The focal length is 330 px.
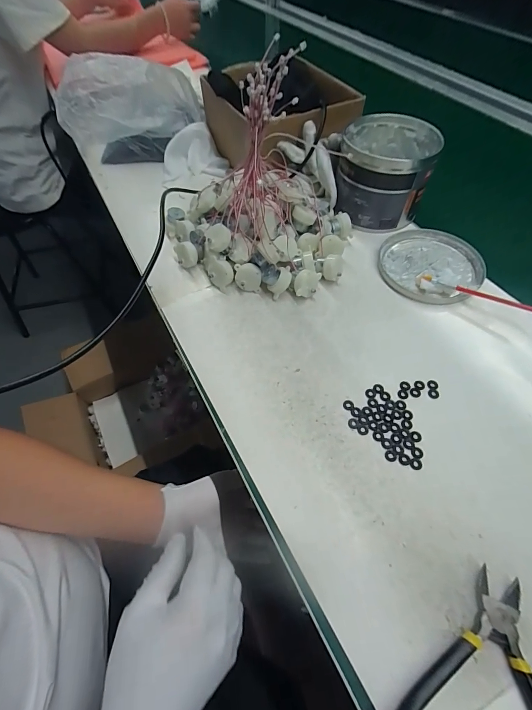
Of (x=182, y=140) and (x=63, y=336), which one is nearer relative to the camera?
(x=182, y=140)

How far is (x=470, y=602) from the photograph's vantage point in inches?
9.53

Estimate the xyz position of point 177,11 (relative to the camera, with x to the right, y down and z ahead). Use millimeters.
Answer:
(-226, -880, 847)

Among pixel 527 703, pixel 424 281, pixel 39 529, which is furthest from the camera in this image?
pixel 424 281

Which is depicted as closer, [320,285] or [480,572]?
[480,572]

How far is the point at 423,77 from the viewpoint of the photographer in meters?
0.830

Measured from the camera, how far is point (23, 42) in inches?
26.40

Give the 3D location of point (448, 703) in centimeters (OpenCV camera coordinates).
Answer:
(11.9, 22.7, 21.5)

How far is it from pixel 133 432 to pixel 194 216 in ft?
2.456

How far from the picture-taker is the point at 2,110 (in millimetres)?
790

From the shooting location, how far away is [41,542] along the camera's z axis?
323 millimetres

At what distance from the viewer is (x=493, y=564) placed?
9.97 inches

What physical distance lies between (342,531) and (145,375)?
0.933 m

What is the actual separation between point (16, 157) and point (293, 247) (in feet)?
2.895

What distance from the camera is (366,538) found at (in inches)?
10.52

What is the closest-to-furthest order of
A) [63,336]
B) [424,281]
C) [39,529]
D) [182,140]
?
[39,529] → [424,281] → [182,140] → [63,336]

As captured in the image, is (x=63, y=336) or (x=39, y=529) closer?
(x=39, y=529)

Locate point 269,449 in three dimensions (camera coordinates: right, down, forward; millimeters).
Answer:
(4, 88, 306)

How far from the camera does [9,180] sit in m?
0.856

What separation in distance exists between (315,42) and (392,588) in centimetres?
142.9

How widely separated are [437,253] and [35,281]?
1549 mm

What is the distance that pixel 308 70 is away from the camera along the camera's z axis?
552mm

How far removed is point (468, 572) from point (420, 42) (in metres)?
1.675
